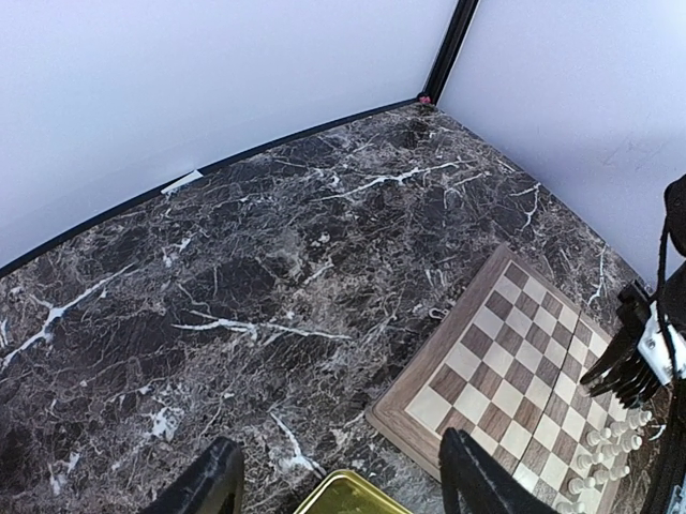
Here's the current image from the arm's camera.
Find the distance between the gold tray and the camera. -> 25.6 centimetres.
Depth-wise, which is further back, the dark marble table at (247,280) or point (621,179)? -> Point (621,179).
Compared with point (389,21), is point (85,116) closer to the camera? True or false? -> True.
